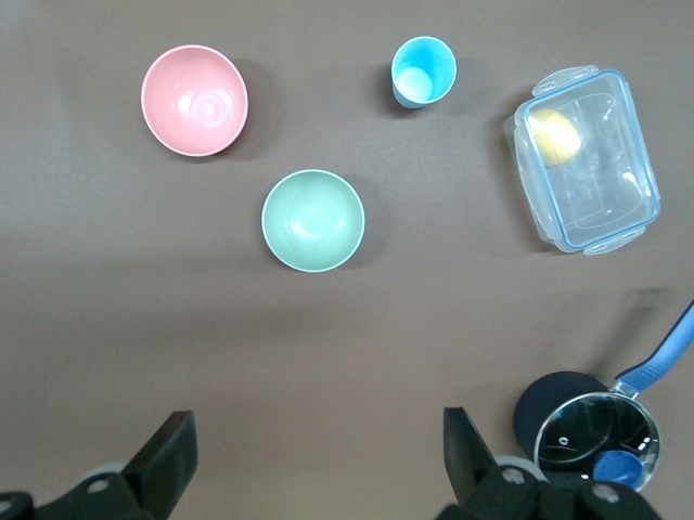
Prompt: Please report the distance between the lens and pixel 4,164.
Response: 58.7 cm

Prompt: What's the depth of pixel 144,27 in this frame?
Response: 56.0 cm

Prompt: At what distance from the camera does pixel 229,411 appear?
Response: 65.0 cm

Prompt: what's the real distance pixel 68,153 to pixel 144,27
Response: 20.4 cm

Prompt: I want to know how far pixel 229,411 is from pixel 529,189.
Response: 55.2 cm

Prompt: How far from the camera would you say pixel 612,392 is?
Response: 57.2 cm

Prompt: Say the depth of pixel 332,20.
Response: 56.1 cm

